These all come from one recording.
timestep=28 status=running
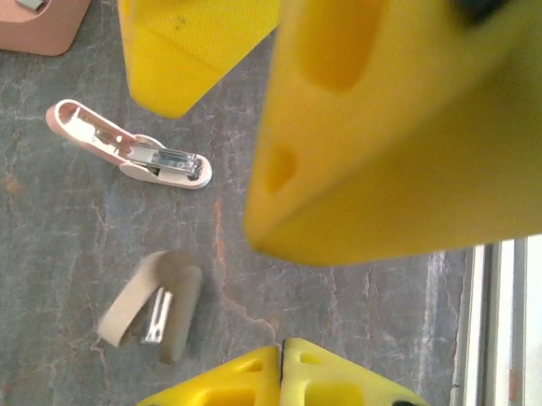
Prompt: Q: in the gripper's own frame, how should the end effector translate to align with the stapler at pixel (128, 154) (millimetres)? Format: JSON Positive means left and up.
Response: {"left_mm": 119, "up_mm": 0}

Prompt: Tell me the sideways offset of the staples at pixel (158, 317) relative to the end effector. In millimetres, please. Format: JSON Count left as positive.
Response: {"left_mm": 76}

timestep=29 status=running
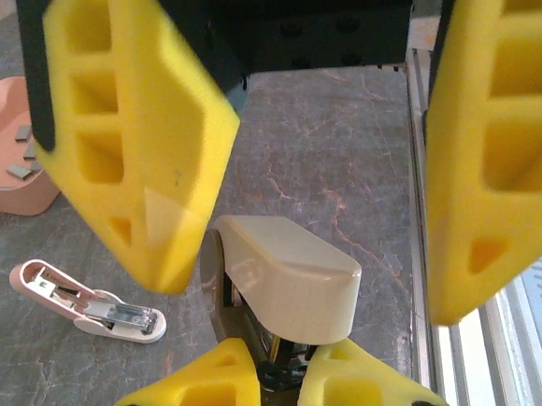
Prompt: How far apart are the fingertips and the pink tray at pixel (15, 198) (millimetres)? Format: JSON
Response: {"value_mm": 355}

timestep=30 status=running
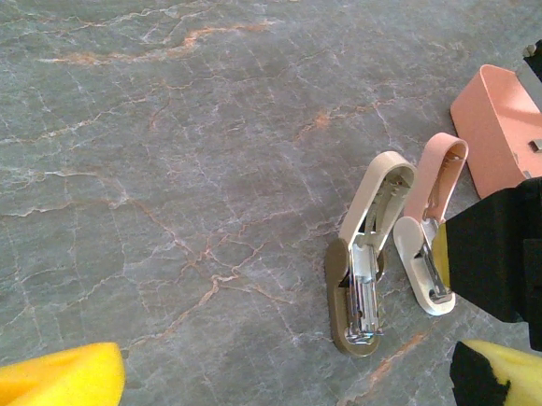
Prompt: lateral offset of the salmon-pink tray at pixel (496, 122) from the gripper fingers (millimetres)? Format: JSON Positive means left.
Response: {"left_mm": -167}

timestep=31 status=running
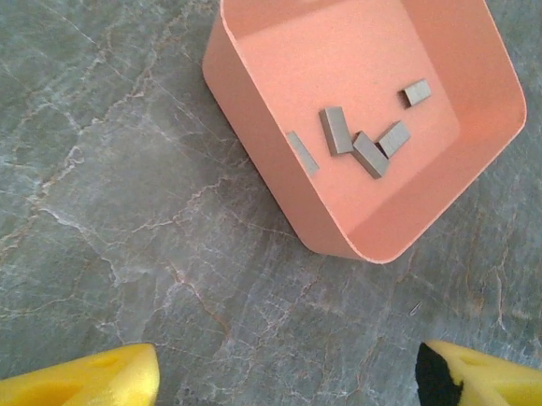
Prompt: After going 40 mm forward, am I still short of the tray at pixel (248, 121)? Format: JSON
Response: {"value": true}

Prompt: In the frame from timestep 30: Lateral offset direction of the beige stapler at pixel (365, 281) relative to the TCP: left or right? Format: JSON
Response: {"value": "right"}

